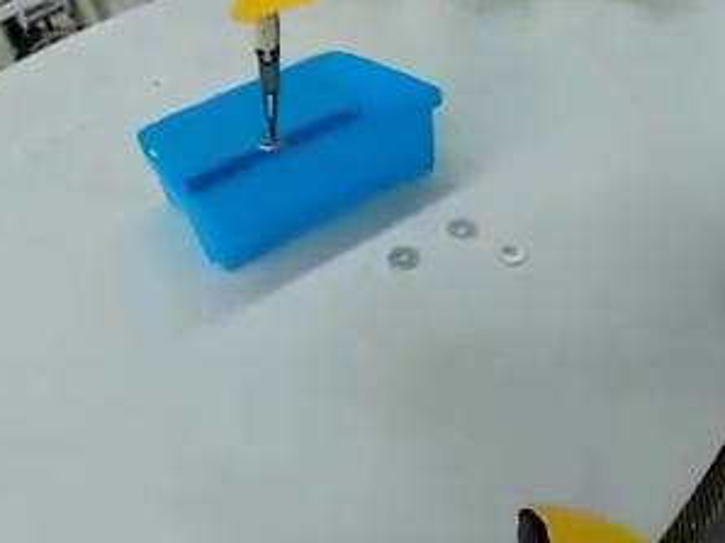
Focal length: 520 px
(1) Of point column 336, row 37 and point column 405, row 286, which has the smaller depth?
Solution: Point column 405, row 286 is nearer.
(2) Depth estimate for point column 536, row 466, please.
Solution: Approximately 7.3in.
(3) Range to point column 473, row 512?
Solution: About 6.9in.
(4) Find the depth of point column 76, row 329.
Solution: Around 10.2in.
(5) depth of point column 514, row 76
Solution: Estimated at 16.6in.
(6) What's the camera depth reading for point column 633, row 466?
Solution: Point column 633, row 466 sits about 7.0in away.
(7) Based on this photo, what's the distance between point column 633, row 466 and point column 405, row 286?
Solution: It's about 5.6in.
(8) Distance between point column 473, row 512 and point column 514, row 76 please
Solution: That's roughly 14.5in.
